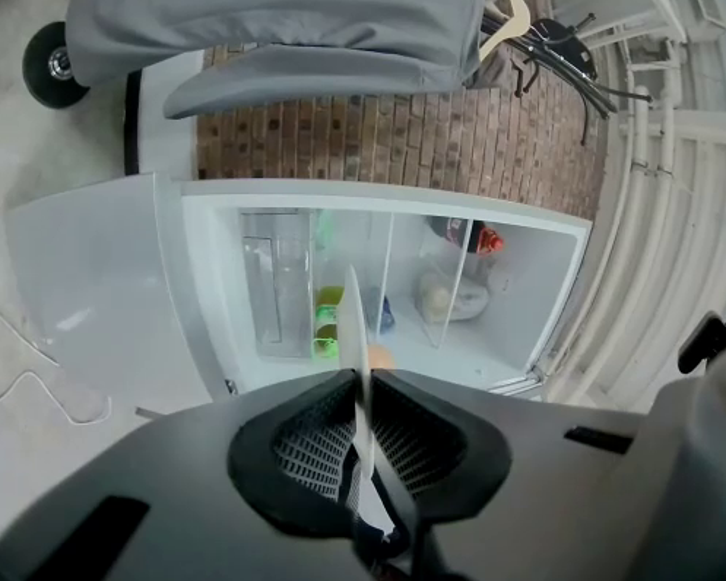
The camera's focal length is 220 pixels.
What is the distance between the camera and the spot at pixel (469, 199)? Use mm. 310 millimetres
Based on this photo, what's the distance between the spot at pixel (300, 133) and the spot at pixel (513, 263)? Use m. 0.866 metres
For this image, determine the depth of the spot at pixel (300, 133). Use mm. 682 millimetres
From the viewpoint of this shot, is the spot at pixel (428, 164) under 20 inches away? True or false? false
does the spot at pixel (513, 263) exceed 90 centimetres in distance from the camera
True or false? false
